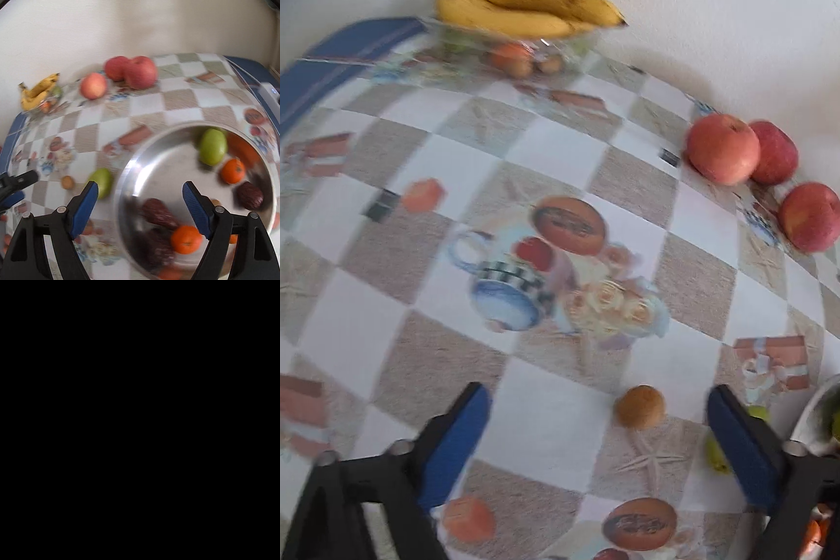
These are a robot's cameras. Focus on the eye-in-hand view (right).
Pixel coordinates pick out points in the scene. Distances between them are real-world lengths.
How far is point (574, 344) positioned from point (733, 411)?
0.106 m

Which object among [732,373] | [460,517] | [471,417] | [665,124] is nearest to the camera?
[471,417]

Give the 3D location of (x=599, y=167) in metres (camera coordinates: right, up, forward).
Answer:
(0.029, 0.088, 0.222)

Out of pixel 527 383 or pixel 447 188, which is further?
pixel 447 188

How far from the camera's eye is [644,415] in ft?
0.466

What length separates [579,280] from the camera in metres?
0.186

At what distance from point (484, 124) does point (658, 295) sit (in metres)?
0.190

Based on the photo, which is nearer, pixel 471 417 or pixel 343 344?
pixel 471 417

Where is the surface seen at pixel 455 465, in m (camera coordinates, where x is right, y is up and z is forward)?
(-0.031, -0.050, 0.069)

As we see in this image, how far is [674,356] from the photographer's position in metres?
0.180

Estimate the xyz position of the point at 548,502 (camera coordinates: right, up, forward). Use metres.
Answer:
(-0.010, -0.122, 0.133)

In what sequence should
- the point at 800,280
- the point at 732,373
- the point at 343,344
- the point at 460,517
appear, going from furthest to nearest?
the point at 800,280, the point at 732,373, the point at 343,344, the point at 460,517

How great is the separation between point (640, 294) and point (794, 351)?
15.8 cm

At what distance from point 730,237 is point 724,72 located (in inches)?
9.54

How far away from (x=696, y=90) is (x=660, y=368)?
357mm

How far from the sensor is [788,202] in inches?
9.43

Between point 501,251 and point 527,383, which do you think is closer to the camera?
point 527,383

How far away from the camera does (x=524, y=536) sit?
12.2cm

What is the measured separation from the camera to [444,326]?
0.529ft

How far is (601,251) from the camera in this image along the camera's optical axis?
0.196 metres

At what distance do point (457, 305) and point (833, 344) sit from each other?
1.122ft

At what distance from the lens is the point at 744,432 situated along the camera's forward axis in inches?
2.69

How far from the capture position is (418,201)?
18.4 centimetres
